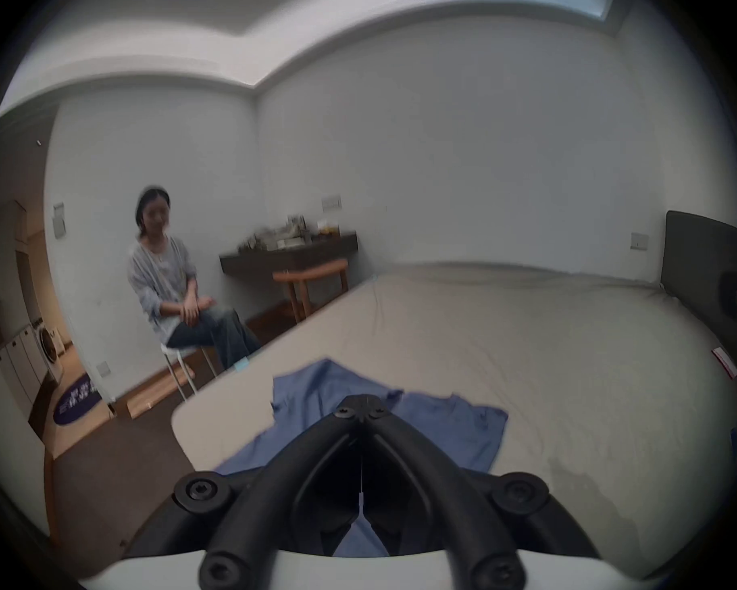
Operator: the camera and the surface at 481,225 more than 0.5 meters apart?
Robot: Yes.
Operator: the camera and the surface at 478,186 more than 0.7 meters apart?
Robot: Yes.
Operator: the camera and the surface at 508,426 more than 0.23 meters apart?
Robot: Yes.
Operator: the camera and the surface at 214,287 more than 3 meters apart?
Robot: No.
